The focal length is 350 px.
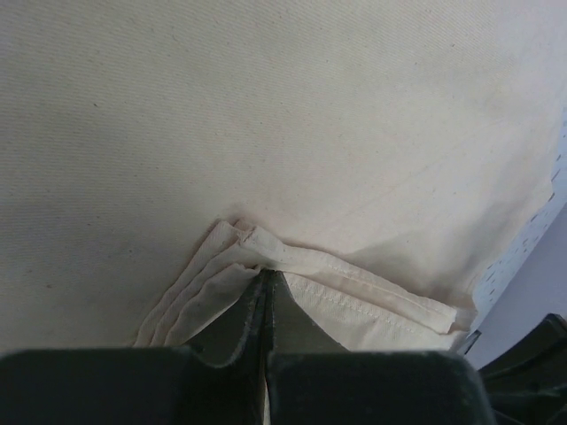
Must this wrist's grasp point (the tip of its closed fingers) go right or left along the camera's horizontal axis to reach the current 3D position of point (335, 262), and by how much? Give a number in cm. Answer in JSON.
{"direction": "right", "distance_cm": 3.0}

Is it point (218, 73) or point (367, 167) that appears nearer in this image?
point (218, 73)

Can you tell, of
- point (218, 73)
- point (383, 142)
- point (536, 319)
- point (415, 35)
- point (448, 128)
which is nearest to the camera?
point (218, 73)

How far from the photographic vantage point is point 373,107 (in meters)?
0.13

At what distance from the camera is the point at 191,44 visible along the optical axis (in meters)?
0.08

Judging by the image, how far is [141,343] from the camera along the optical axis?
119 millimetres

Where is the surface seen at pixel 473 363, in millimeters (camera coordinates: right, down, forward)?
(440, 354, 816)

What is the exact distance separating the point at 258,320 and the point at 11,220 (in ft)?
0.20

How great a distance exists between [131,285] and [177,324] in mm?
22

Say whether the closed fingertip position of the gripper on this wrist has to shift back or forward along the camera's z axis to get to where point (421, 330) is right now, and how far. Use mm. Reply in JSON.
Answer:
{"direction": "forward", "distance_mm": 43}

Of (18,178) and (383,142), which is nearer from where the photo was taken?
(18,178)

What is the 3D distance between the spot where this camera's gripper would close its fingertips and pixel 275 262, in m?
0.01

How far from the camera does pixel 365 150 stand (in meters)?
0.14

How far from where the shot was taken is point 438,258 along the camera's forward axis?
0.29 m

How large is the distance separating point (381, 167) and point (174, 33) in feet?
0.35

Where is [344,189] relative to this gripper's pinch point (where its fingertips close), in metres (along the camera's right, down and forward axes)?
(0.032, -0.036, 0.001)

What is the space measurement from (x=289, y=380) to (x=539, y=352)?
33.5 centimetres

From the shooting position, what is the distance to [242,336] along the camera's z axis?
7.9 centimetres

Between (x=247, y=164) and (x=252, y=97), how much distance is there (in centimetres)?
2.1

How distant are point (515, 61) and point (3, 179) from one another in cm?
22.6

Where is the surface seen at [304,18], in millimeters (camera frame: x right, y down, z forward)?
(4, -54, 95)

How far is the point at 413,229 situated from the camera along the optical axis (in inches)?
8.70

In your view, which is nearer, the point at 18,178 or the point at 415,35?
the point at 18,178

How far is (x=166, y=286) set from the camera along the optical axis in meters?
0.12

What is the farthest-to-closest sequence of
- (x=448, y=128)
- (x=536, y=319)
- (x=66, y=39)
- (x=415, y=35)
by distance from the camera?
1. (x=536, y=319)
2. (x=448, y=128)
3. (x=415, y=35)
4. (x=66, y=39)

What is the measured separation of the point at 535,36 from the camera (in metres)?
0.18

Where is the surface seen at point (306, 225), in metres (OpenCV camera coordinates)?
(0.007, 0.004, 0.147)
